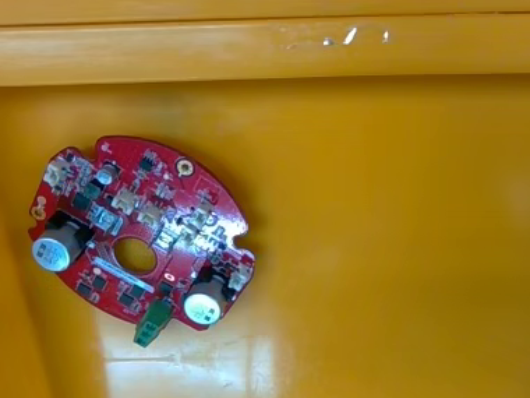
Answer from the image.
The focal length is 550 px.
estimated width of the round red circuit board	90 mm
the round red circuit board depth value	224 mm
